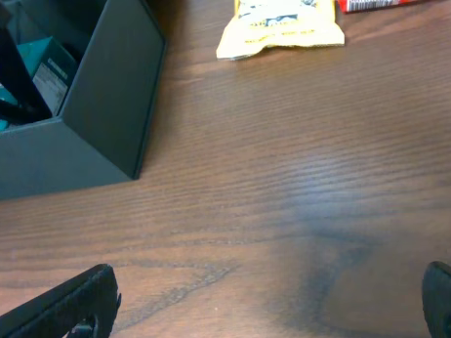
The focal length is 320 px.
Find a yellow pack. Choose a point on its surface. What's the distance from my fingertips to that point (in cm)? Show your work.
Where the fingertips would meet: pixel (263, 289), depth ~ 9.5 cm
Yellow pack: pixel (274, 21), depth ~ 27.6 cm
Forward = object depth - fingertip depth = 27.6 - 9.5 = 18.1 cm
Right of the fingertips ~ 0.9 cm
Down from the fingertips ~ -16.6 cm
Total distance = sqrt(forward**2 + right**2 + down**2) = sqrt(18.1**2 + 0.9**2 + (-16.6)**2) = 24.6 cm
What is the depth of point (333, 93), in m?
0.249
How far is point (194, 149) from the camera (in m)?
0.255
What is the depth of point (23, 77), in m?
0.248
